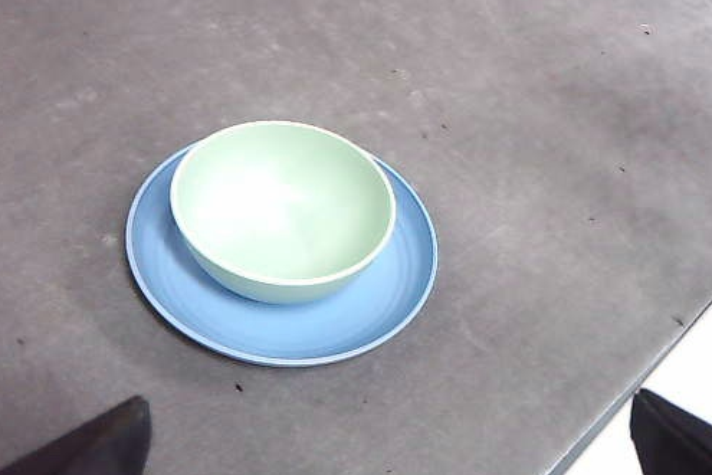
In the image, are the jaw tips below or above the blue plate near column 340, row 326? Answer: Below.
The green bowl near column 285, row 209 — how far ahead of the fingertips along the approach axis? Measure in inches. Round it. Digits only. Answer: 14
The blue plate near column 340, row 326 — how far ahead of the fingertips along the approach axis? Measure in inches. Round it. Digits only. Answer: 11
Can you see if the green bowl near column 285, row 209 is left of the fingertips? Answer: Yep.
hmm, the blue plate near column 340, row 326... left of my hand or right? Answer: left
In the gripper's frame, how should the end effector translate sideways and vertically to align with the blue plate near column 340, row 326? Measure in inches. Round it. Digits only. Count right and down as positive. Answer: -1, 5
